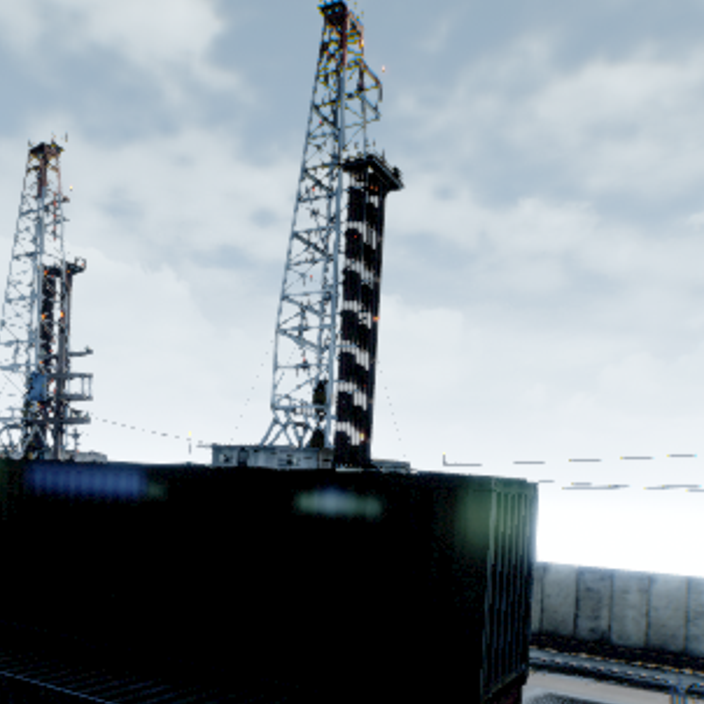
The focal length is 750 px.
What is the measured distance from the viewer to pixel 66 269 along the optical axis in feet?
223

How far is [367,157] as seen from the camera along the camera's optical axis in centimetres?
4672

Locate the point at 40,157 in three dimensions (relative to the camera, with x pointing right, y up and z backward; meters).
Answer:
(-28.78, 17.14, -68.88)

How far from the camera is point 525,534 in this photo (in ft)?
35.8

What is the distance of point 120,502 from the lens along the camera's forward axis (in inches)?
463

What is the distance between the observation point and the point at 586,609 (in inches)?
1153

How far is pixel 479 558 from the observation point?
9.16 m

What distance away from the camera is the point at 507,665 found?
1001cm

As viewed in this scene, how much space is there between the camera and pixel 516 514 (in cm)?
1043

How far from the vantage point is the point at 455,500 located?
9492 millimetres
